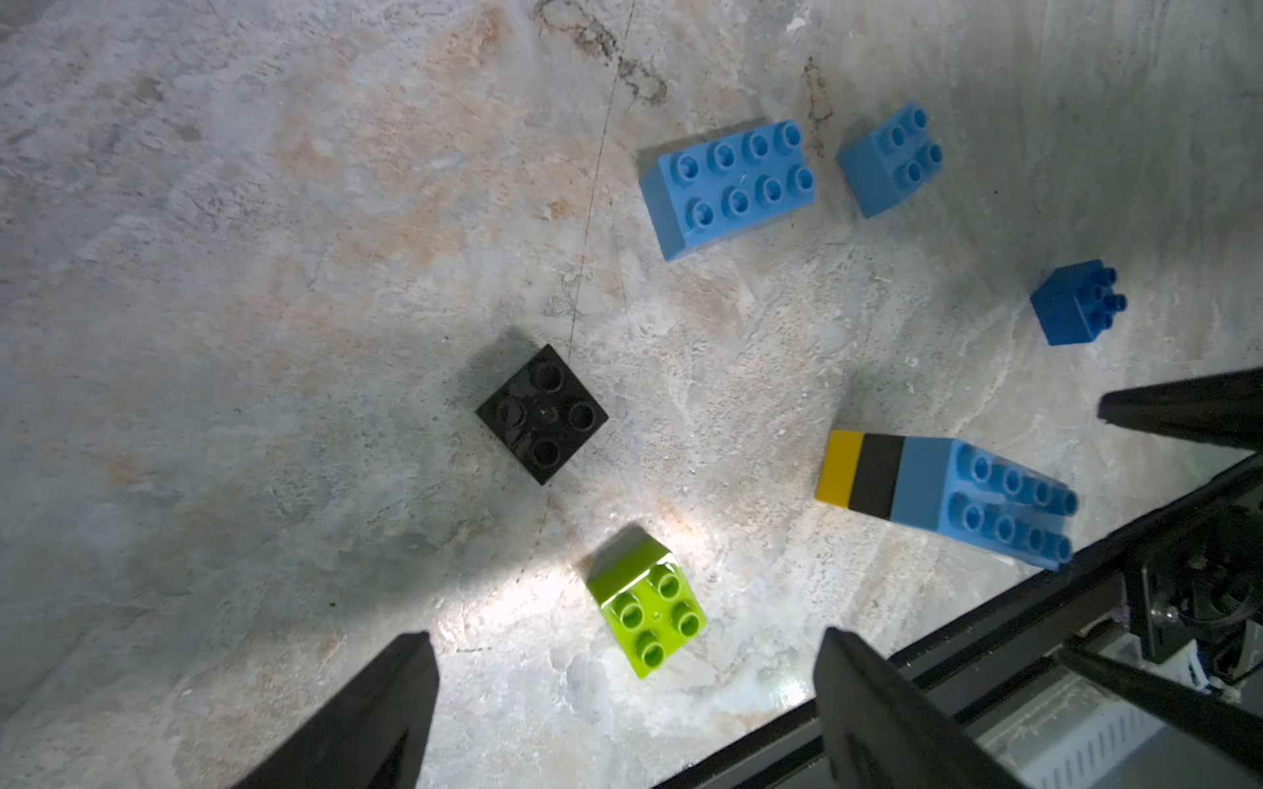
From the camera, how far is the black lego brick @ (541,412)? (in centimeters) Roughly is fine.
Close to 14 cm.
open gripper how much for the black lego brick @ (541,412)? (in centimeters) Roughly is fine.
Probably around 3 cm.
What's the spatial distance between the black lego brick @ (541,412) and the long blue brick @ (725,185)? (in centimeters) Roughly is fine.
About 11 cm, straight-line.
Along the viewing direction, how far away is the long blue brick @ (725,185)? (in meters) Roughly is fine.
Estimated at 0.17 m.
